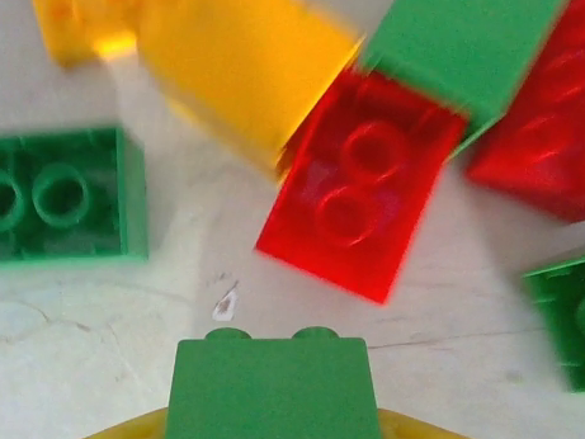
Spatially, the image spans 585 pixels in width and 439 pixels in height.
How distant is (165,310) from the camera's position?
0.431 feet

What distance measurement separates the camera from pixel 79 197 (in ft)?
0.384

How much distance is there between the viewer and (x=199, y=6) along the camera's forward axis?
0.112 meters

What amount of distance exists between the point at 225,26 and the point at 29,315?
91 millimetres

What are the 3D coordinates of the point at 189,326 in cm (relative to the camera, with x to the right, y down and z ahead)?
(-2.8, 2.9, 13.1)

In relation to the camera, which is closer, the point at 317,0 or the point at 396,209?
the point at 396,209

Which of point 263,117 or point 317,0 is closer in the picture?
point 263,117

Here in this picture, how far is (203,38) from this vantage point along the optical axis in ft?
0.362

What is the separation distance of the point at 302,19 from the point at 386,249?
5.3cm

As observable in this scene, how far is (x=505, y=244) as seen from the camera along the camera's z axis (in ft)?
0.444

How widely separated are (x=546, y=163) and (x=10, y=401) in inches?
5.81

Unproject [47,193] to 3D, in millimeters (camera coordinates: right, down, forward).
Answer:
(-58, -6, 115)

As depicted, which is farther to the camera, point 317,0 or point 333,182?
point 317,0

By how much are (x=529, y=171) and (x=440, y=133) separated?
0.023 m

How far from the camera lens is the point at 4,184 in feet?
0.379

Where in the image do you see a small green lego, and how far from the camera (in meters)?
(274,421), 0.067 meters

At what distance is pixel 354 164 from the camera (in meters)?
0.116

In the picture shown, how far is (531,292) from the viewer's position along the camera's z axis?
0.133 meters
